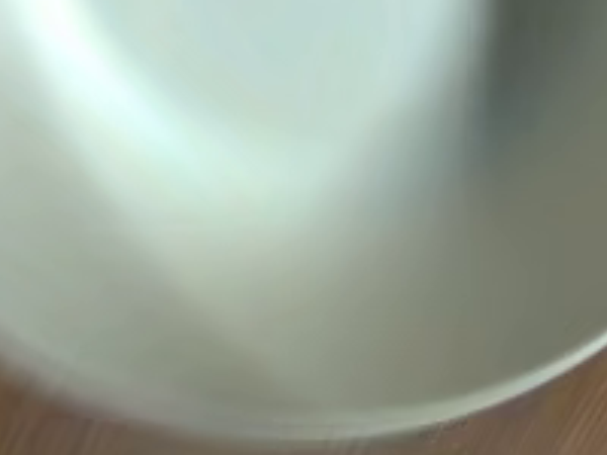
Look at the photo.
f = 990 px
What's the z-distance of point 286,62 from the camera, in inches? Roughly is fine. It's 9 inches away.
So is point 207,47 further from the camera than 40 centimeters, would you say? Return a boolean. false
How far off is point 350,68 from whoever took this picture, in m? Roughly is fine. Maybe 0.22 meters.
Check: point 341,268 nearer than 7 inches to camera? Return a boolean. false
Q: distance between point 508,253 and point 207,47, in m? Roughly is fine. Approximately 0.08 meters.
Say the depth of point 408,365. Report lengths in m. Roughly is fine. Somewhere near 0.21 meters.
